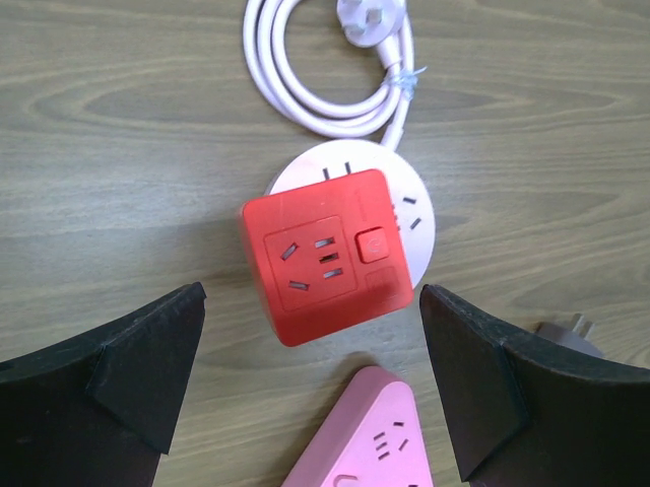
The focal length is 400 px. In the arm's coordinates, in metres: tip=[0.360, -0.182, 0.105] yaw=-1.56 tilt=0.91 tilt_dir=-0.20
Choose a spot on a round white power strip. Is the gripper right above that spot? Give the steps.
Round white power strip: pixel (346, 156)
Where the gripper would land: (310, 291)
Offset right in the image ≈ 0.033 m
Offset up in the image ≈ 0.066 m
Image right, in the arm's axes = (cos(yaw), sin(yaw)) = (cos(-1.56), sin(-1.56)) = (0.011, -1.000)
Image up, in the arm's axes = (-sin(yaw), cos(yaw)) = (1.000, 0.011)
Move = offset right × image right + offset up × image up = 0.033 × (0.011, -1.000) + 0.066 × (1.000, 0.011) = (0.066, -0.032) m
Goal = tip + move = (0.360, -0.182) + (0.066, -0.032) = (0.426, -0.214) m
Length of the move = √(0.066² + (-0.032)²) = 0.073 m
Lined up (within 0.02 m)? 0.073 ≥ 0.02, so no
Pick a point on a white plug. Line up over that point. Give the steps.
White plug: pixel (369, 20)
Where the gripper would land: (310, 291)
Offset right in the image ≈ 0.046 m
Offset up in the image ≈ 0.142 m
Image right, in the arm's axes = (cos(yaw), sin(yaw)) = (cos(-1.56), sin(-1.56)) = (0.011, -1.000)
Image up, in the arm's axes = (-sin(yaw), cos(yaw)) = (1.000, 0.011)
Move = offset right × image right + offset up × image up = 0.046 × (0.011, -1.000) + 0.142 × (1.000, 0.011) = (0.143, -0.044) m
Goal = tip + move = (0.360, -0.182) + (0.143, -0.044) = (0.503, -0.226) m
Length of the move = √(0.143² + (-0.044)²) = 0.150 m
Lined up already (within 0.02 m)? 0.150 ≥ 0.02, so no
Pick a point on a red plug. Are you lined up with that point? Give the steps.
Red plug: pixel (323, 244)
Where the gripper would land: (310, 291)
Offset right in the image ≈ 0.005 m
Offset up in the image ≈ 0.018 m
Image right, in the arm's axes = (cos(yaw), sin(yaw)) = (cos(-1.56), sin(-1.56)) = (0.011, -1.000)
Image up, in the arm's axes = (-sin(yaw), cos(yaw)) = (1.000, 0.011)
Move = offset right × image right + offset up × image up = 0.005 × (0.011, -1.000) + 0.018 × (1.000, 0.011) = (0.018, -0.005) m
Goal = tip + move = (0.360, -0.182) + (0.018, -0.005) = (0.378, -0.187) m
Length of the move = √(0.018² + (-0.005)²) = 0.019 m
Lined up (within 0.02 m)? 0.019 < 0.02, so yes
